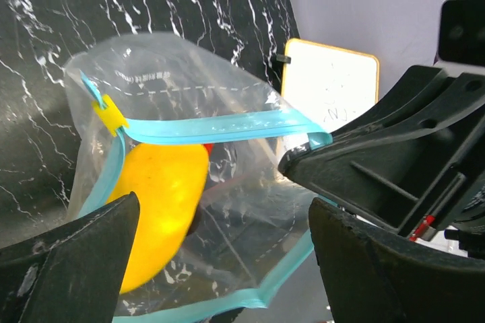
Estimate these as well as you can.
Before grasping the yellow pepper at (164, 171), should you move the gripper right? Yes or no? No
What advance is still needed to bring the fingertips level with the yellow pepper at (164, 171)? 3.5 cm ahead.
